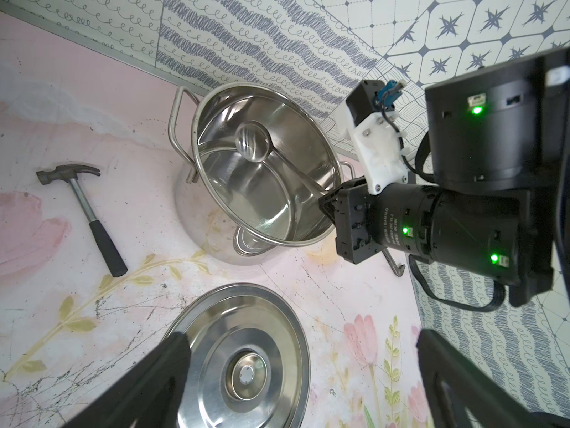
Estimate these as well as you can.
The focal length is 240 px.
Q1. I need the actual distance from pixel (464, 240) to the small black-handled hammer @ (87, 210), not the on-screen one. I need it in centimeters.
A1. About 45 centimeters, straight-line.

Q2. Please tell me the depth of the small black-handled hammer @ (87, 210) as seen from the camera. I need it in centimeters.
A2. It's 36 centimeters away.

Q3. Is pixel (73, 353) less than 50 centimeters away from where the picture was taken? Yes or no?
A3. Yes.

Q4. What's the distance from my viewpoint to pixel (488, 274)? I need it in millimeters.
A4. Maybe 142 millimeters.

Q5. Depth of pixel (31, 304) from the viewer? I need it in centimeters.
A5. Maybe 31 centimeters.

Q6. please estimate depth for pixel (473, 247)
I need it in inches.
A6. It's roughly 6 inches from the lens.

